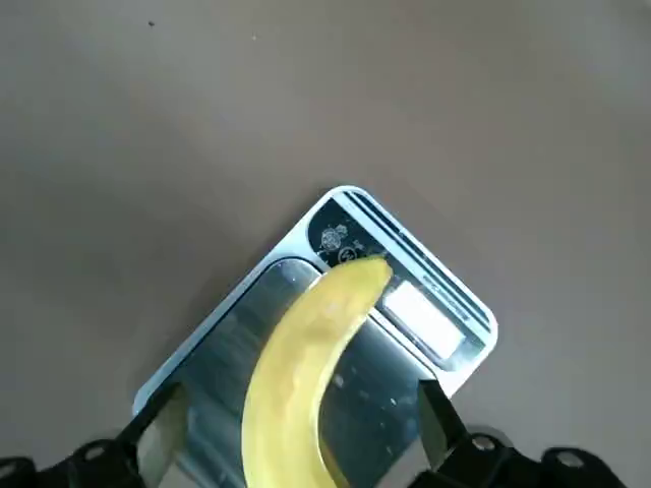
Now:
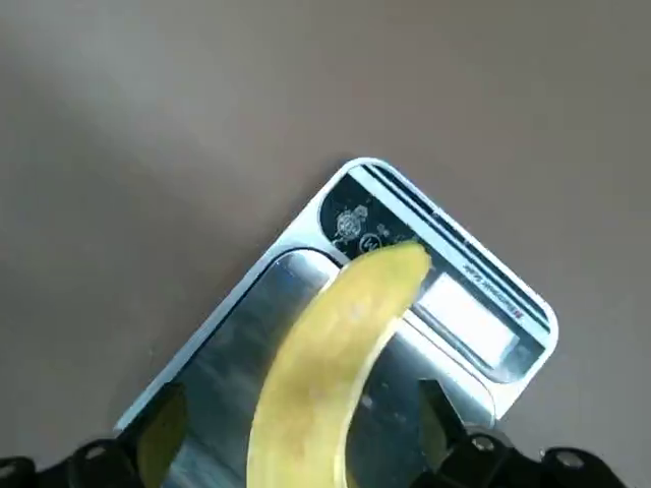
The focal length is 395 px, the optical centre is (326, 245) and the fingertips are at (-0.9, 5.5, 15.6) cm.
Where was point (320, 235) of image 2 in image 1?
[308, 247]
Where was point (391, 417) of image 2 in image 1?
[357, 393]
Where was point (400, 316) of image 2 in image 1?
[366, 314]
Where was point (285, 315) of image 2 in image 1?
[276, 310]
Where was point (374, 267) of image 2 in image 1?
[347, 275]
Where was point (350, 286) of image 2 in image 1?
[327, 289]
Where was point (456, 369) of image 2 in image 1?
[412, 360]
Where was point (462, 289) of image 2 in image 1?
[420, 294]
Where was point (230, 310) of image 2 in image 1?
[232, 304]
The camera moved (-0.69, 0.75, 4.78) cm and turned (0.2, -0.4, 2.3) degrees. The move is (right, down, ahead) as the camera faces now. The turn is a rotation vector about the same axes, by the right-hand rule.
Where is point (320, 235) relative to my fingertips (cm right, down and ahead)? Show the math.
Same point in image 1: (308, 247)
Lens distortion: small
With the camera's turn undone = (308, 247) rotated by (-0.2, 0.4, -2.3) degrees = (311, 249)
Parallax in y = 249 - 235 = 14 px
Pixels from centre = 249 - 245 = 4 px
Depth = (focal length * move down - pixels from centre * move ahead) / parallax = (395 * 0.75 - 4 * 4.78) / 14 = (296.25 - 19.12) / 14 = 277.13 / 14 = 19.8 cm
Right of the camera = (x - centre x) * depth / focal length = (320 - 326) * 19.8 / 395 = -0.3 cm
Down from the camera = (y - centre y) * depth / focal length = (235 - 245) * 19.8 / 395 = -0.5 cm
From the fingertips = (right, down, depth) - fingertips = (-0.3, -0.5, 19.8) - (-0.9, 5.5, 15.6) = (0.6, -6.0, 4.2) cm
Between the fingers? no
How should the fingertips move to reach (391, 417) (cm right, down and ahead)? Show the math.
Same point in image 1: (357, 393)
Lens distortion: small
With the camera's turn undone = (357, 393) rotated by (-0.2, 0.4, -2.3) degrees = (366, 393)
Parallax in x = 366 - 391 = -25 px
Pixels from centre = 366 - 326 = 40 px
Depth = (focal length * move right - pixels from centre * move ahead) / parallax = (395 * (-0.69) - 40 * 4.78) / (-25) = (-272.55 - 191.2) / (-25) = -463.75 / (-25) = 18.6 cm
Right of the camera = (x - centre x) * depth / focal length = (391 - 326) * 18.6 / 395 = 3.1 cm
Down from the camera = (y - centre y) * depth / focal length = (417 - 245) * 18.6 / 395 = 8.1 cm
From the fingertips = (right, down, depth) - fingertips = (3.1, 8.1, 18.6) - (-0.9, 5.5, 15.6) = (4.0, 2.6, 3.0) cm
Between the fingers? no
